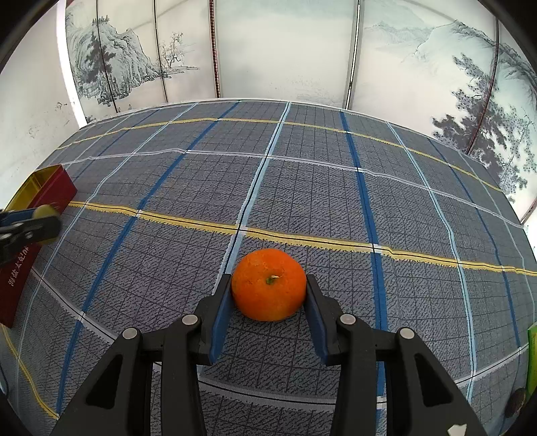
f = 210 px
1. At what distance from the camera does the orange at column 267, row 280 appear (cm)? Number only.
9.7
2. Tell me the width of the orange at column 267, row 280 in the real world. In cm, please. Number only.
3.8
